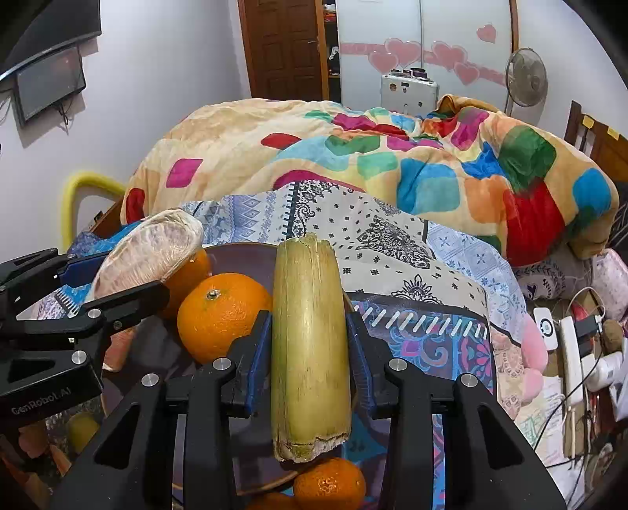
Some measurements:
the oranges seen at (222, 314) distance from the wedge seen at (151, 247) (cm) = 5.8
range to the oranges seen at (222, 314) (cm) = 12.0
more distant: pixel (369, 267) or the wedge seen at (151, 247) = pixel (369, 267)
pixel (112, 192)–pixel (509, 212) distance (cm) = 159.9
larger camera distance pixel (117, 348) or pixel (258, 175) = pixel (258, 175)
nearer the camera, pixel (112, 192) or pixel (447, 219) = pixel (447, 219)
pixel (509, 212) camera depth (cm) = 30.4
pixel (125, 108) range from camera (cm) = 90.6
